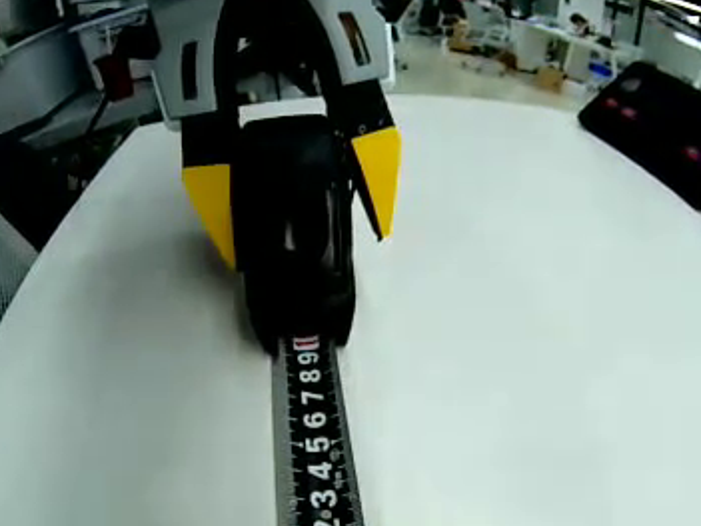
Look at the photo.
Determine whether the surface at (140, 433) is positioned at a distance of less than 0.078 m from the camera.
no
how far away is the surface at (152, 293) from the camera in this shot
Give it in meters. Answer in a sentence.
Seen from the camera, the surface at (152, 293) lies at a depth of 0.221 m.
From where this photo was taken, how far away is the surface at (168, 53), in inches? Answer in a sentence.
Looking through the camera, the surface at (168, 53) is about 6.1 in away.
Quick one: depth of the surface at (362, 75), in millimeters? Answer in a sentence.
The surface at (362, 75) sits 165 mm from the camera.
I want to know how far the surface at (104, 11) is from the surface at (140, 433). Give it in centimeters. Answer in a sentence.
The segment joining the surface at (104, 11) and the surface at (140, 433) has a length of 131.5 cm.
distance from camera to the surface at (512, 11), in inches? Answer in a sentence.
From the lens, the surface at (512, 11) is about 160.4 in away.
